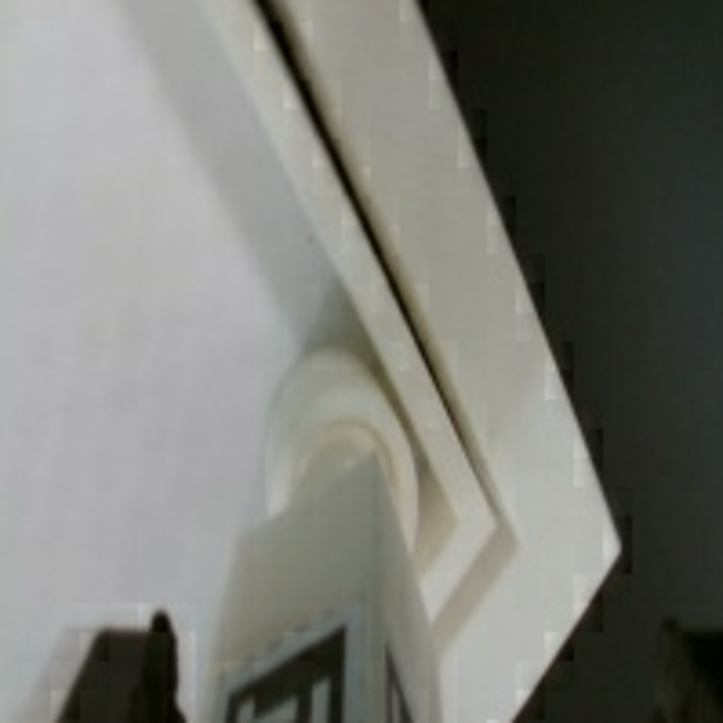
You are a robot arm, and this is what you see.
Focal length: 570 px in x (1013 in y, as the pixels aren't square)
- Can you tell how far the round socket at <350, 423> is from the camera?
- 12.5 centimeters
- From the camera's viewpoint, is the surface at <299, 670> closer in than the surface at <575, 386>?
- yes
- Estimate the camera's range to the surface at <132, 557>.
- 14.2 centimeters
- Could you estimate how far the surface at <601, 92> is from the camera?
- 15.1 centimeters
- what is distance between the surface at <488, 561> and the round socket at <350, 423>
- 3.7 centimeters
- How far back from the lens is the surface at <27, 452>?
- 13.5 centimeters
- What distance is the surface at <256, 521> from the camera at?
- 14.7 centimeters
